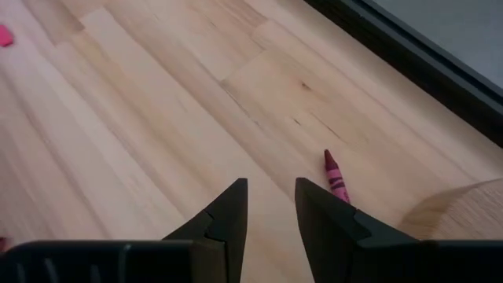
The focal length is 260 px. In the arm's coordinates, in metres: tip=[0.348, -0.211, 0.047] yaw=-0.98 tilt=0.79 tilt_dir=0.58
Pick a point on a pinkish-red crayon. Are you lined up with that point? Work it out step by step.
Pinkish-red crayon: pixel (335, 177)
Where the gripper would land, going straight down: (267, 208)
Offset right in the image ≈ 0.042 m
Offset up in the image ≈ 0.018 m
Image right, in the arm's axes = (cos(yaw), sin(yaw)) = (cos(-0.98), sin(-0.98)) = (0.557, -0.830)
Image up, in the arm's axes = (-sin(yaw), cos(yaw)) = (0.830, 0.557)
Move = offset right * image right + offset up * image up = 0.042 * (0.557, -0.830) + 0.018 * (0.830, 0.557) = (0.038, -0.025) m
Goal = tip + move = (0.348, -0.211) + (0.038, -0.025) = (0.386, -0.236) m
Length of the move = sqrt(0.038^2 + (-0.025)^2) = 0.045 m
Lined up (within 0.02 m)? 0.045 >= 0.02, so no
